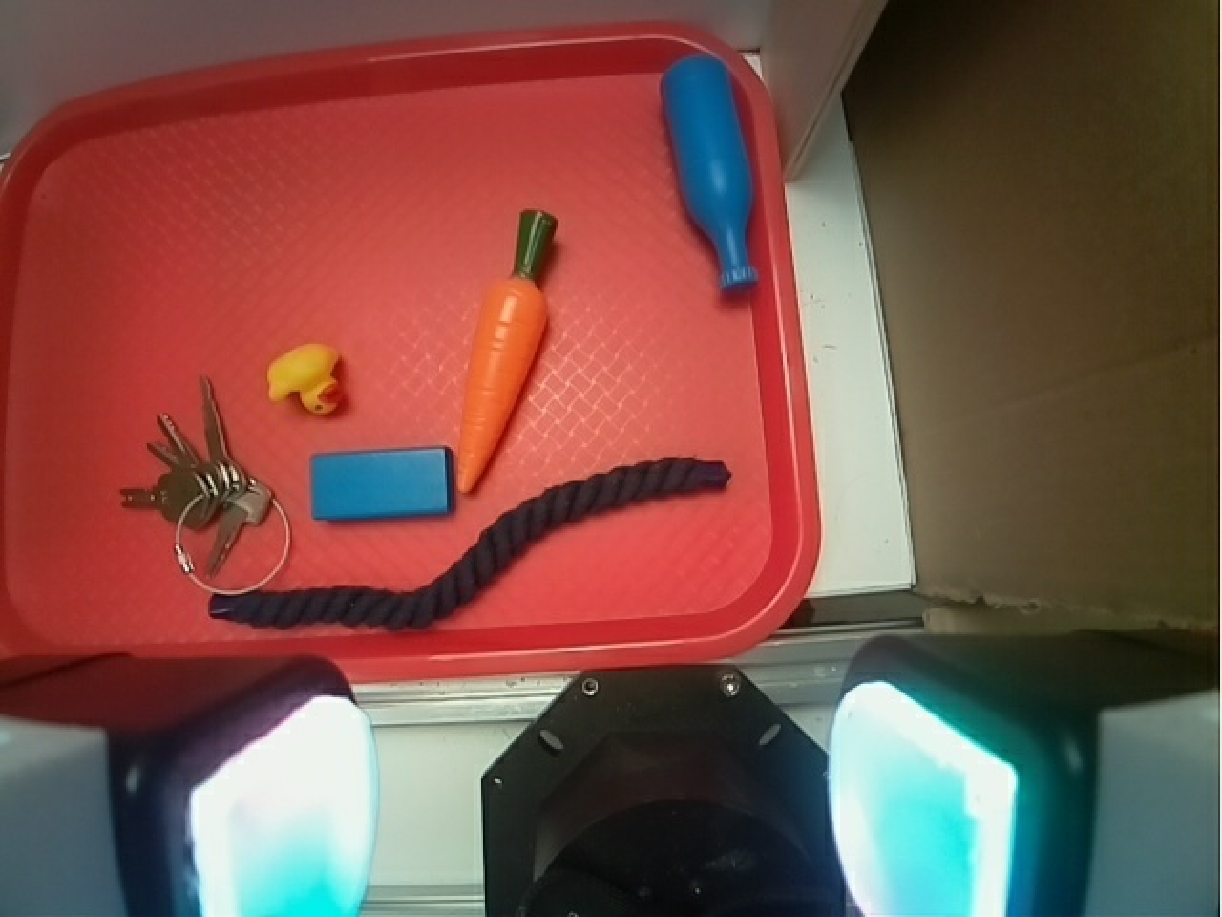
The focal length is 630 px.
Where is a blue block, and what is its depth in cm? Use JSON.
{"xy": [382, 480], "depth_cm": 27.5}
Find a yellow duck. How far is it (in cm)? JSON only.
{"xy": [304, 379], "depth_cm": 26.8}
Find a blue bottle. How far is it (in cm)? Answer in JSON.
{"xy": [713, 161], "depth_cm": 27.1}
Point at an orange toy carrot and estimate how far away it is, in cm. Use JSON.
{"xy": [501, 354], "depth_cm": 27.2}
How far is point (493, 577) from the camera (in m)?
0.282
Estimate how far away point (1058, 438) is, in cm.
18.6
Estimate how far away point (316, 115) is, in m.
0.304
